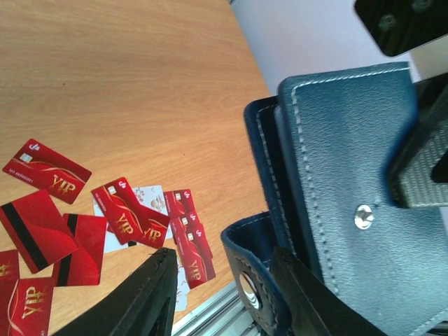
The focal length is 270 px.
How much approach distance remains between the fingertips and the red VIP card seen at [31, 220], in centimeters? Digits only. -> 18.3
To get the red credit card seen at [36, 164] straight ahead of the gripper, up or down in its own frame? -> down
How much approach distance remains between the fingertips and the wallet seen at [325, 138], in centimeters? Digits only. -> 1.5
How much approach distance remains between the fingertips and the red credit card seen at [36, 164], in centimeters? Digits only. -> 23.2
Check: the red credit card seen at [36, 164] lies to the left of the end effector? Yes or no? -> yes
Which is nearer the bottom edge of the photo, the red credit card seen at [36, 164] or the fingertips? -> the fingertips
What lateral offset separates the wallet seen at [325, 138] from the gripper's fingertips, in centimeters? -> right: 3.4
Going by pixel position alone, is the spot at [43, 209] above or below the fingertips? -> above
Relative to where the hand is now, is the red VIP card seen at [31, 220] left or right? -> left
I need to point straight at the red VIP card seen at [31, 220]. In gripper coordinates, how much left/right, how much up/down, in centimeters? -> left: 22.5, down: 12.3
